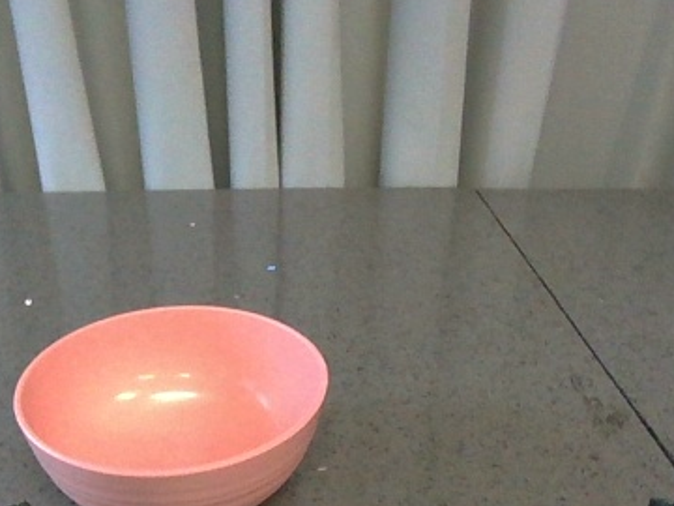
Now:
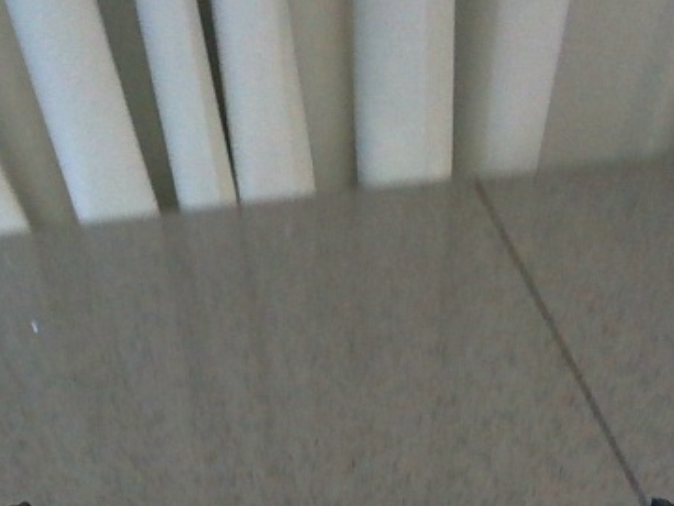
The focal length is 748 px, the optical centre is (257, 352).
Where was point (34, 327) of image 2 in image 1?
[109, 241]
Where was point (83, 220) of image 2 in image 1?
[149, 187]
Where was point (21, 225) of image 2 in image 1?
[98, 187]
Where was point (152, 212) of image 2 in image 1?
[209, 186]
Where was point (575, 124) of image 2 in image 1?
[559, 157]
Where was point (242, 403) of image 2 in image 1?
[278, 289]
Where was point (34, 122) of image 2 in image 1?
[126, 105]
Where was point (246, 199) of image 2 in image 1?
[287, 187]
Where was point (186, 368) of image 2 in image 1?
[233, 269]
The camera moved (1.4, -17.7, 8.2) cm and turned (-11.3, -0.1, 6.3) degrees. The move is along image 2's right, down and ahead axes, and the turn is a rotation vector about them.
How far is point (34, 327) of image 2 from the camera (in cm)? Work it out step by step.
Match in image 1: (109, 241)
Lens distortion: small
Without the rotation = (109, 241) rotated by (11.3, 0.1, -6.3) degrees = (83, 102)
Parallax in y = 102 - 327 = -225 px
Pixels from centre = 102 - 352 = -250 px
Depth = (focal length * move down - pixels from centre * move ahead) / parallax = (748 * (-17.7) - (-250) * 8.2) / (-225) = (-13239.6 - (-2050)) / (-225) = -11189.6 / (-225) = 49.7 cm
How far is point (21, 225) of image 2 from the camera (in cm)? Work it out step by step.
Match in image 1: (98, 187)
Lens distortion: small
Without the rotation = (98, 187) rotated by (11.3, 0.1, -6.3) degrees = (63, 44)
Parallax in y = 44 - 225 = -181 px
Pixels from centre = 44 - 352 = -308 px
Depth = (focal length * move down - pixels from centre * move ahead) / parallax = (748 * (-17.7) - (-308) * 8.2) / (-181) = (-13239.6 - (-2525.6)) / (-181) = -10714 / (-181) = 59.2 cm
